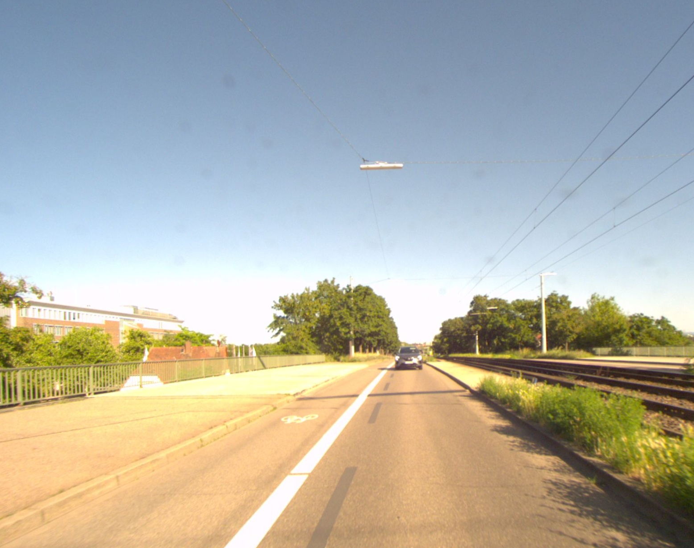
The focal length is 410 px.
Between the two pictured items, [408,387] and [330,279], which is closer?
[408,387]

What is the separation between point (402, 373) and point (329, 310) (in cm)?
3464

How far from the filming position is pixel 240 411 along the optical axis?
33.4 feet

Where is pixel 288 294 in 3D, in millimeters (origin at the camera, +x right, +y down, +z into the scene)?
(-7240, 2831, 56181)

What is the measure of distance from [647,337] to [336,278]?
42.6m

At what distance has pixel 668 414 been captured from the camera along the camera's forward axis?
5.80 meters

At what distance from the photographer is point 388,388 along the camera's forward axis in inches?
587

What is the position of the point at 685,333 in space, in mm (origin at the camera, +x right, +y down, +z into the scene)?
(41904, 6832, 44485)

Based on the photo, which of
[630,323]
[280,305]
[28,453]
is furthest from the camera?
[280,305]

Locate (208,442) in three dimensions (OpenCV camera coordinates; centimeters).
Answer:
(-240, 297, 720)

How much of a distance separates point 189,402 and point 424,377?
1158 cm

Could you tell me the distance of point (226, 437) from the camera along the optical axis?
7869 millimetres

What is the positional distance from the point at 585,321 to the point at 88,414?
55.3 meters

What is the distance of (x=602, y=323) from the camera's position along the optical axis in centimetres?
4646

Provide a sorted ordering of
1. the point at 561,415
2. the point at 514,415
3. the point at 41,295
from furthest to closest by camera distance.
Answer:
the point at 41,295 → the point at 514,415 → the point at 561,415

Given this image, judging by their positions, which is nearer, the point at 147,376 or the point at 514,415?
the point at 514,415

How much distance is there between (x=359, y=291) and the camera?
62782 mm

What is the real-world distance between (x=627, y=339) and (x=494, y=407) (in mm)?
44530

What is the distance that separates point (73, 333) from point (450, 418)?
274 ft

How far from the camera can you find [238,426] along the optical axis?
851 cm

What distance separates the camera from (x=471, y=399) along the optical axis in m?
11.2

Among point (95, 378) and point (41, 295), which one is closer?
point (95, 378)

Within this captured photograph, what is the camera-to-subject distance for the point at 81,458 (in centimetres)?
625
